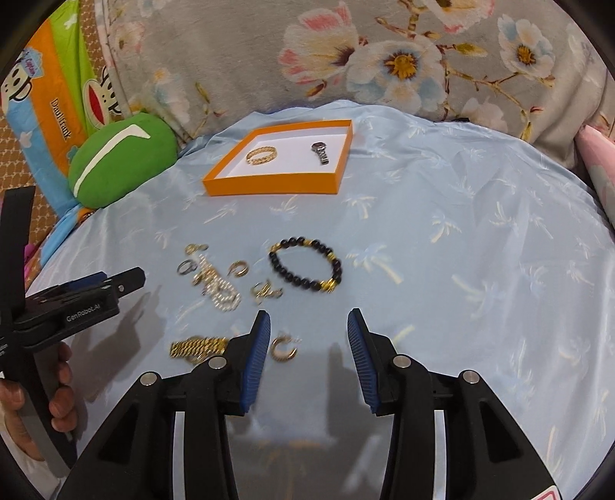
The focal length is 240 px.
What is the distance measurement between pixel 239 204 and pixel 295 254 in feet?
0.458

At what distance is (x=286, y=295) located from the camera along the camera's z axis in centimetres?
18.6

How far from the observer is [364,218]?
0.249 metres

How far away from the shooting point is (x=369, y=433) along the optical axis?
4.08 inches

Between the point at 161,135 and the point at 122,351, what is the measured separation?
24.03 inches

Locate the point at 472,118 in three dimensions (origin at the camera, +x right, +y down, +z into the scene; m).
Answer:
(0.381, -0.328, 0.387)

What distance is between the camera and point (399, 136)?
0.361m

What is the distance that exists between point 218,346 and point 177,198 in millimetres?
316

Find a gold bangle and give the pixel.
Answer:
(261, 155)

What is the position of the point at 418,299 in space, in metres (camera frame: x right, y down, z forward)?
(0.083, 0.031, 0.166)

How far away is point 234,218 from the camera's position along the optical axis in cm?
28.4

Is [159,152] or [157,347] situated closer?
[157,347]

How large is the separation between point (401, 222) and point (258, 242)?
0.150 metres

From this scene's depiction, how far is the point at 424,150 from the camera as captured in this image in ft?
1.106

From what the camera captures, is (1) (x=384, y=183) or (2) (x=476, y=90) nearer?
(1) (x=384, y=183)

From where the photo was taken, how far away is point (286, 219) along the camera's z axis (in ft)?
0.869

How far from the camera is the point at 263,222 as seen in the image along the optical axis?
0.268 m

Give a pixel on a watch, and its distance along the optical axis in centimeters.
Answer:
(320, 152), 36.1 centimeters

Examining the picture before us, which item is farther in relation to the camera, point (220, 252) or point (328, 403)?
point (220, 252)
